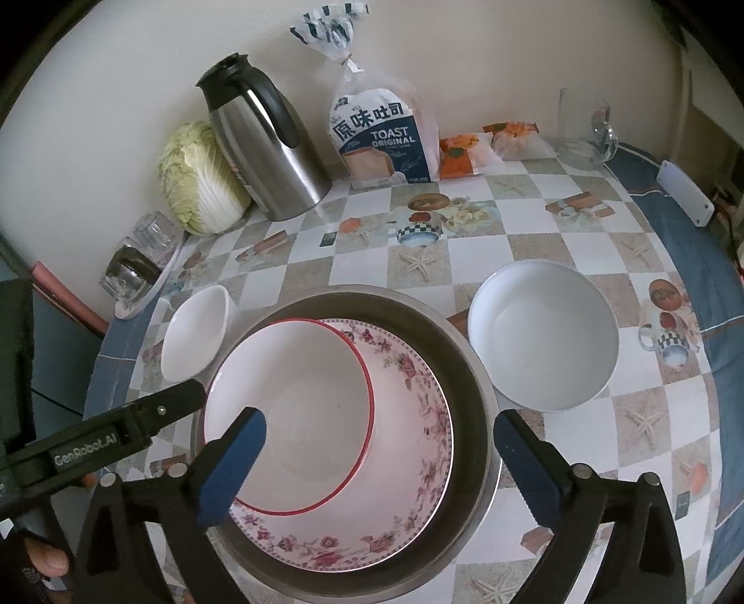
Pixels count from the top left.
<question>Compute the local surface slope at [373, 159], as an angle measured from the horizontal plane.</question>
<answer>90 deg</answer>
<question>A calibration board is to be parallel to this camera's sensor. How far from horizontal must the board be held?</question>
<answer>38 deg</answer>
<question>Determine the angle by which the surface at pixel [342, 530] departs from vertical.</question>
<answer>68 deg</answer>
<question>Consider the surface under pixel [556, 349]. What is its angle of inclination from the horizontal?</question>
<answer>12 deg</answer>
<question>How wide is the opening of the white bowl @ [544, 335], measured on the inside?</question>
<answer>10 cm</answer>
